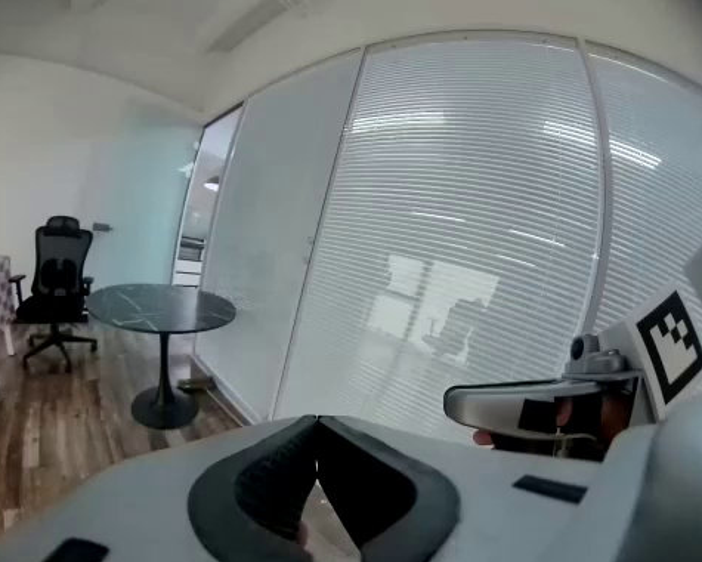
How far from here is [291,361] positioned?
1.08 m

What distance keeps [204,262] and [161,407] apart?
3.751 ft

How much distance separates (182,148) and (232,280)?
1831 millimetres

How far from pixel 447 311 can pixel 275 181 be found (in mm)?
1145

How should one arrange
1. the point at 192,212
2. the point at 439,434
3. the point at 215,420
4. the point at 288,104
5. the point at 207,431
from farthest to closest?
the point at 192,212 > the point at 288,104 > the point at 215,420 > the point at 207,431 > the point at 439,434

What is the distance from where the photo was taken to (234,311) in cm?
114.5

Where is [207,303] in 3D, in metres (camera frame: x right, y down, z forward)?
(-0.825, 0.119, 1.124)

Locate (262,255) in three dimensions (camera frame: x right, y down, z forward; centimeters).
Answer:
(-51.3, -16.0, 124.1)

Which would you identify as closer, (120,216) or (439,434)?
(439,434)

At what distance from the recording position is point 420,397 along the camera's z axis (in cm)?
77.9

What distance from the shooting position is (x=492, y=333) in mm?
702

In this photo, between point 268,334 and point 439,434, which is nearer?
point 439,434

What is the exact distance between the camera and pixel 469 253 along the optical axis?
769 millimetres

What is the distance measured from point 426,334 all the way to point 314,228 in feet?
2.27

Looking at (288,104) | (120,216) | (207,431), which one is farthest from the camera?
(120,216)

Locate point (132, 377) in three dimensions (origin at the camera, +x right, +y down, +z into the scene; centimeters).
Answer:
(-154.2, 66.3, 104.0)

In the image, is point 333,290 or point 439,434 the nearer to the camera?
point 439,434

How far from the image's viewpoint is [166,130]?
1.65 m

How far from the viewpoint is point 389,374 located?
0.85m

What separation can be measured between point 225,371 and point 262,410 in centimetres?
45.2

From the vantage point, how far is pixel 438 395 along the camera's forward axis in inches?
29.51

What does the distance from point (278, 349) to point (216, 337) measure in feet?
2.28

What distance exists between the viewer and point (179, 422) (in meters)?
0.91
